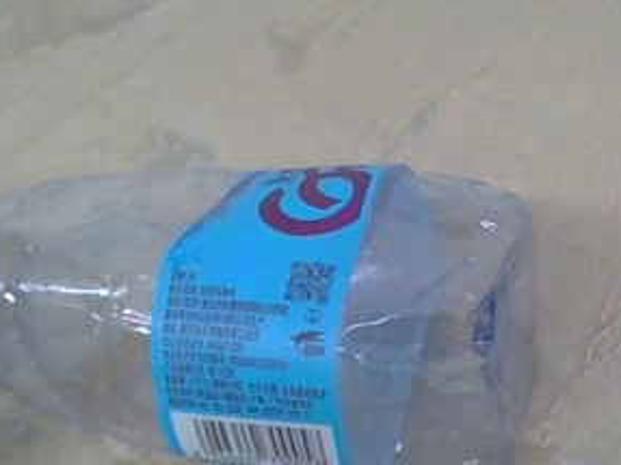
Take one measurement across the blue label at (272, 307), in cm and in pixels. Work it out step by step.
True span ≈ 5.9 cm
Endpoints: (254, 464), (288, 172)
Span in the image = sqrt((288 - 254)^2 + (464 - 172)^2) = 294 px
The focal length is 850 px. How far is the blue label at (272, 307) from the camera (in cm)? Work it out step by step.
Depth = focal length * true span / span in the image = 850 * 5.9 / 294 = 17.1 cm
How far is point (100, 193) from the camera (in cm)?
19.2
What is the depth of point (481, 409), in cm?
17.2
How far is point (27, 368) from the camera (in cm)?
18.3
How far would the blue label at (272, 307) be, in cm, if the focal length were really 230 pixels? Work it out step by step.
Depth = focal length * true span / span in the image = 230 * 5.9 / 294 = 4.6 cm
